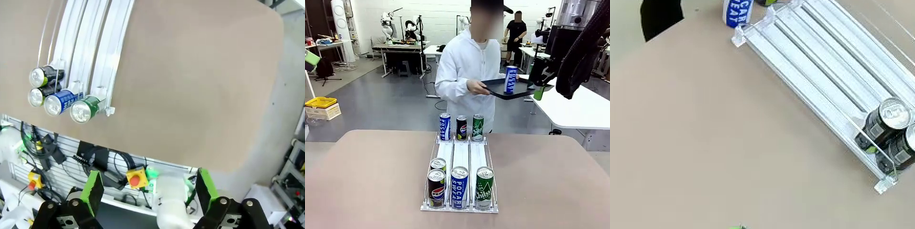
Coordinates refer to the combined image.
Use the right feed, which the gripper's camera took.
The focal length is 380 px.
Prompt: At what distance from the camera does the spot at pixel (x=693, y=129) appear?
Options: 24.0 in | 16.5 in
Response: 24.0 in

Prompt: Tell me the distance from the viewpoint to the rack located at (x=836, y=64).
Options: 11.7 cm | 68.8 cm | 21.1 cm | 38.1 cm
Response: 68.8 cm

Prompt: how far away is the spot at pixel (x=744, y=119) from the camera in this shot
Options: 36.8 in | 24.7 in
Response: 24.7 in

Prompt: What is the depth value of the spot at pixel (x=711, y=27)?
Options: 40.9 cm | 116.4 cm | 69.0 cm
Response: 69.0 cm

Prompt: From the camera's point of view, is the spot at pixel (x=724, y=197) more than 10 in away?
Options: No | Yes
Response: Yes

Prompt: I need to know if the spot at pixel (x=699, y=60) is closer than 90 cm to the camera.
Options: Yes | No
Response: Yes

